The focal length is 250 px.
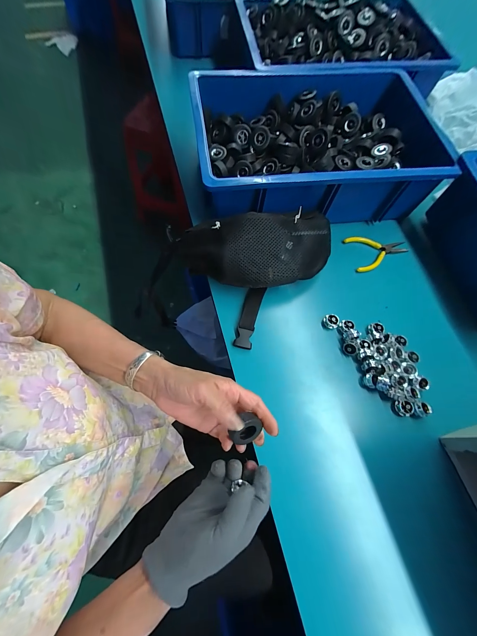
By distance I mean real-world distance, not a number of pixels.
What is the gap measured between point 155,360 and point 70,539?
177mm

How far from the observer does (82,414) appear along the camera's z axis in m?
0.21

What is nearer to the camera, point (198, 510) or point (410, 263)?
point (198, 510)

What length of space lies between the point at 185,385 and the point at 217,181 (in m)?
0.32

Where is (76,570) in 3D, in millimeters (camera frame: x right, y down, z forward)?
(-145, 227, 185)

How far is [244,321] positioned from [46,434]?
0.30 metres

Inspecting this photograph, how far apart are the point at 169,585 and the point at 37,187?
2.11 metres

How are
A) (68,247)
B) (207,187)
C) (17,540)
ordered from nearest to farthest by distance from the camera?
(17,540) → (207,187) → (68,247)

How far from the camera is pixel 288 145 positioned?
0.52 m

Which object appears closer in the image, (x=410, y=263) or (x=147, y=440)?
(x=147, y=440)

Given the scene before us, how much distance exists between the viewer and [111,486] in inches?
10.44

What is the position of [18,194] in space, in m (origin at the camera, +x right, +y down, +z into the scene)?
(-1.264, -0.681, 1.423)

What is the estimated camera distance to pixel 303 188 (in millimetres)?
436

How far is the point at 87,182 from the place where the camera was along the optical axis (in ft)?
5.12

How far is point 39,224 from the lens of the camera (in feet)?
4.51

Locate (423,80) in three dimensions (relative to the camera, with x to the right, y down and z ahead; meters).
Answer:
(0.405, -0.515, 0.636)

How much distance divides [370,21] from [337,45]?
9.0 cm

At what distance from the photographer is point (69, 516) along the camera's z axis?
18.7 centimetres

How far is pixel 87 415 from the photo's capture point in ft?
0.72

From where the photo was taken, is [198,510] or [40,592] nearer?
[40,592]

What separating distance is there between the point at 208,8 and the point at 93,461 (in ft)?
3.25

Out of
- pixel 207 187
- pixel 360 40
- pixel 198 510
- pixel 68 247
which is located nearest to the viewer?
pixel 198 510

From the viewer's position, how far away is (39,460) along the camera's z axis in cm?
16.7
